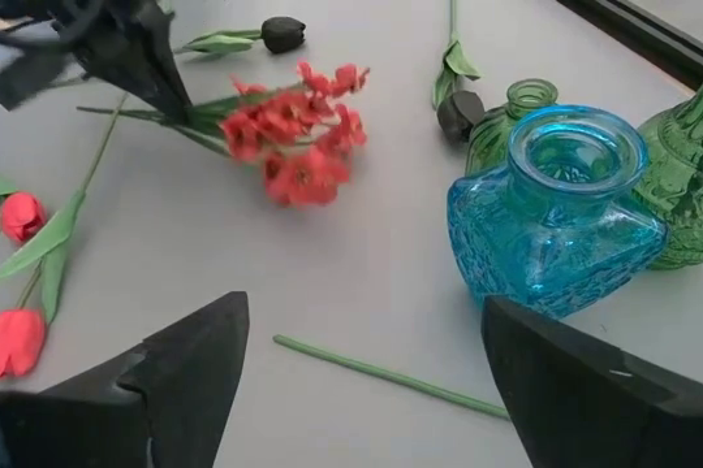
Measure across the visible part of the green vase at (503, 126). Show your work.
Real size ≈ 7.0 cm
Edges: (465, 170), (544, 81)
Size in the image = √((544 − 465)² + (170 − 81)²) = 119 px
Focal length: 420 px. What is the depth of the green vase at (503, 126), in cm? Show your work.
Depth = focal length × real size ÷ size in the image = 420 × 7.0 ÷ 119 = 24.7 cm
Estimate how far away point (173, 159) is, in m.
0.388
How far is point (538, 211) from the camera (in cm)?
16.2
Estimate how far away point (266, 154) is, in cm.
29.5
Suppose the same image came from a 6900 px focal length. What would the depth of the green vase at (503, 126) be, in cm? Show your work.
Depth = focal length × real size ÷ size in the image = 6900 × 7.0 ÷ 119 = 405.9 cm
